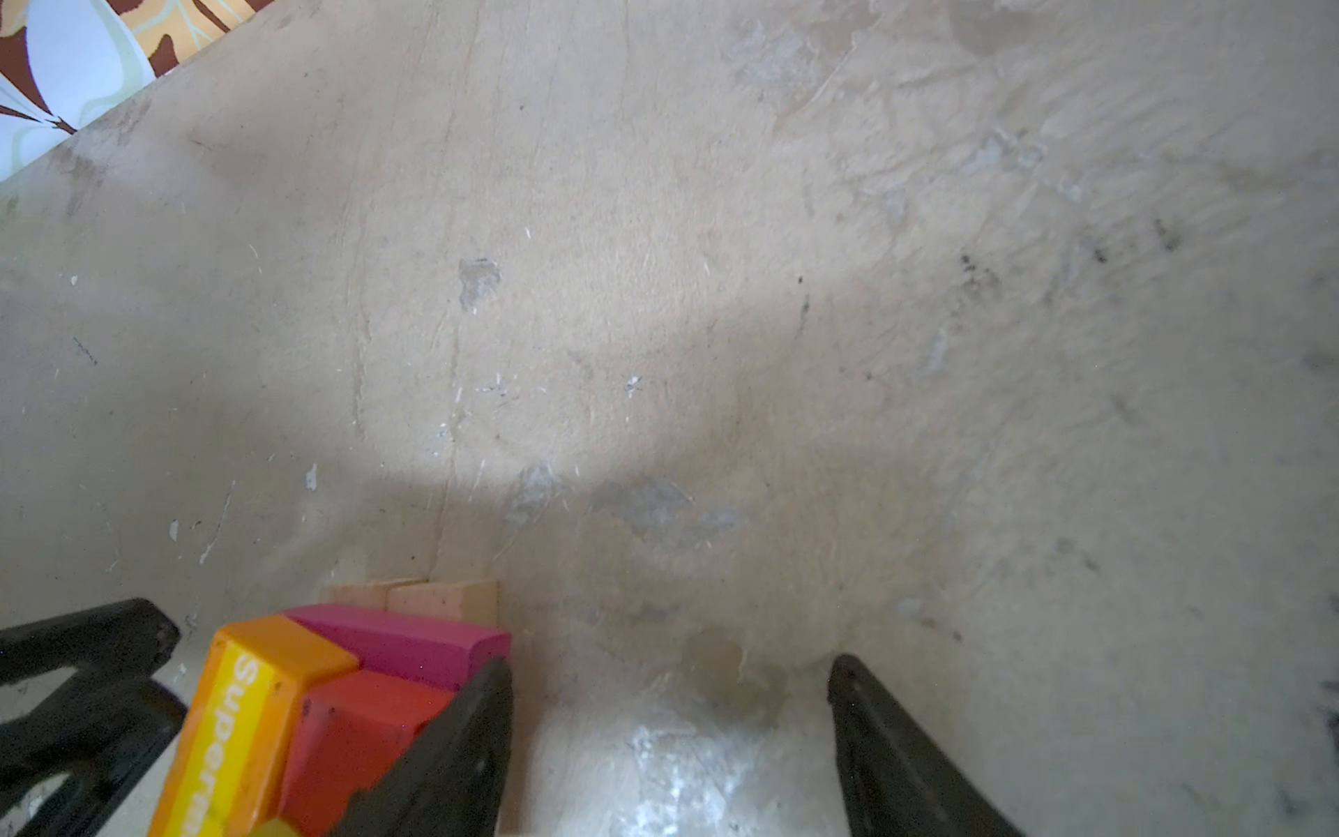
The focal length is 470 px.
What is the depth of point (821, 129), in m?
0.127
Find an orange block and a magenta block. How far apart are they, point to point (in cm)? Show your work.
Orange block: pixel (462, 602), depth ~ 11.8 cm
Magenta block: pixel (434, 652), depth ~ 10.1 cm
Gap in the image plane ~ 0.4 cm
Depth gap = 11.8 - 10.1 = 1.7 cm
Total distance = sqrt(gap in the image plane**2 + depth gap**2) = sqrt(0.4**2 + 1.7**2) = 1.7 cm
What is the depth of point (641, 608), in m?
0.118
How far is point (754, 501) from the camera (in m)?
0.114
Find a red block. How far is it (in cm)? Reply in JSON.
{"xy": [365, 713], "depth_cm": 8.7}
